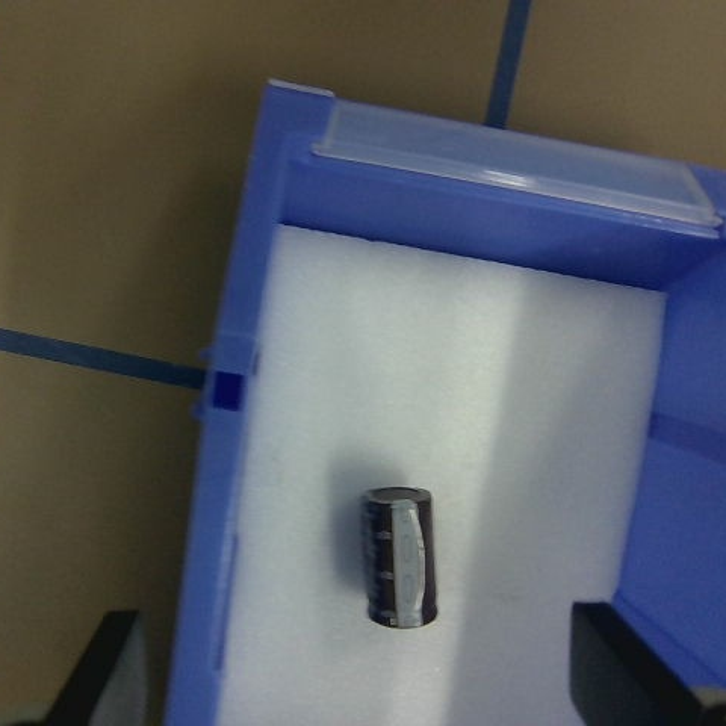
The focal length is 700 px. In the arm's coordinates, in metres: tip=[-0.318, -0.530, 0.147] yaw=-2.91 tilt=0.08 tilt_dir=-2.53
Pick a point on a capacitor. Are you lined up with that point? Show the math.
Capacitor: at (395, 513)
Spot straight below the gripper: (304, 475)
Offset right in the image ≈ 0.033 m
Offset up in the image ≈ -0.009 m
Image right, in the arm's axes = (cos(yaw), sin(yaw)) = (cos(-2.91), sin(-2.91)) = (-0.973, -0.230)
Image up, in the arm's axes = (-sin(yaw), cos(yaw)) = (0.230, -0.973)
Move = offset right × image right + offset up × image up = 0.033 × (-0.973, -0.230) + (-0.009) × (0.230, -0.973) = (-0.034, 0.001) m
New position = tip + move = (-0.318, -0.530) + (-0.034, 0.001) = (-0.352, -0.529) m
Length of the move = √((-0.034)² + 0.001²) = 0.034 m
Lined up (within 0.02 m)? 0.034 ≥ 0.02, so no
